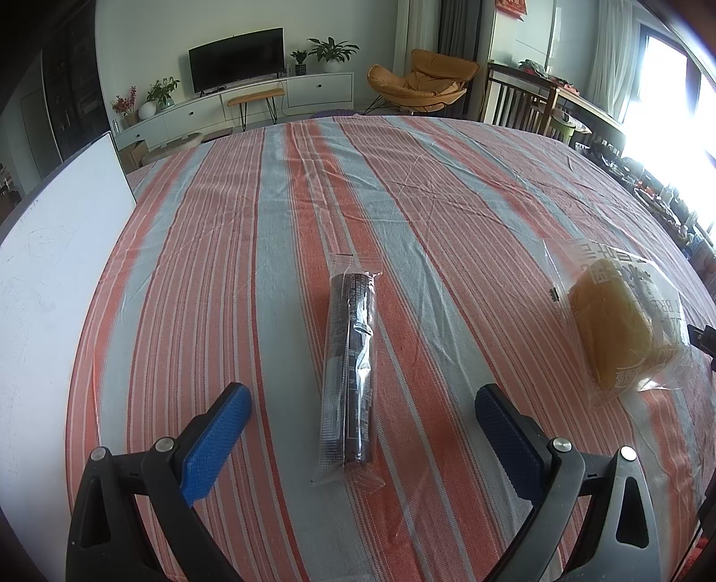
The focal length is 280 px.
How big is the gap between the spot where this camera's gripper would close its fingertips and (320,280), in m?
0.056

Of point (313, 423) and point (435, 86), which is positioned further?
point (435, 86)

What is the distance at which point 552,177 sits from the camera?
0.273m

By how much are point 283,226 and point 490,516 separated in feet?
0.654

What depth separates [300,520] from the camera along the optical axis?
3.06 inches

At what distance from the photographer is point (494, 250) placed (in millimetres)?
169

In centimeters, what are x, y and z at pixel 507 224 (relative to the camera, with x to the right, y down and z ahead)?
(11.6, -6.6, 19.0)

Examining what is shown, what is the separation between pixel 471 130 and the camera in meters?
0.358

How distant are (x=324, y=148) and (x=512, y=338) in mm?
261

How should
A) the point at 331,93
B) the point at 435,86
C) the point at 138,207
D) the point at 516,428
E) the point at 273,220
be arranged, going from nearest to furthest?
1. the point at 516,428
2. the point at 273,220
3. the point at 138,207
4. the point at 435,86
5. the point at 331,93

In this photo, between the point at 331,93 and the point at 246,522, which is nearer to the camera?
the point at 246,522

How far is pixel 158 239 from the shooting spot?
172 millimetres

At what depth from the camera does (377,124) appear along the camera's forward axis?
0.327 m

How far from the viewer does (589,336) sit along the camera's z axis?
4.73 inches

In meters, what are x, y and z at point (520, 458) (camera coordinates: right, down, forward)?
(0.049, 0.046, 0.065)

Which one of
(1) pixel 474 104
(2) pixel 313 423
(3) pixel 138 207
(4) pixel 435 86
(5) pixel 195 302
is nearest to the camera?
(2) pixel 313 423

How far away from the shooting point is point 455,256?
163 millimetres

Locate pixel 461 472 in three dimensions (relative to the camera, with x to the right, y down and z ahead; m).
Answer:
(0.040, 0.066, 0.090)

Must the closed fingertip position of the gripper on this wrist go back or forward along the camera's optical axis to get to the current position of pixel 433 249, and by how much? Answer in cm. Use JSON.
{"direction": "forward", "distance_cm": 3.5}

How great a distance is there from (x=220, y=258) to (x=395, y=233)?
11.4 cm

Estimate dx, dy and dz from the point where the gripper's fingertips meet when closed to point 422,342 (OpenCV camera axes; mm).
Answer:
(29, -18, -4)

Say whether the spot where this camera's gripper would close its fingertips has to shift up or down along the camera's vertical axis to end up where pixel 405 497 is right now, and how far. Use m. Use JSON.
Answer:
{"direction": "down", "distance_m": 0.037}

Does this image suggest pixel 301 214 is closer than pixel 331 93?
Yes

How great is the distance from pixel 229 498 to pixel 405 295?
127 mm

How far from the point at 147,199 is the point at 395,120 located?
355mm

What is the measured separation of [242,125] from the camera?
6.100 feet

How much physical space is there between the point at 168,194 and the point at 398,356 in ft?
0.899
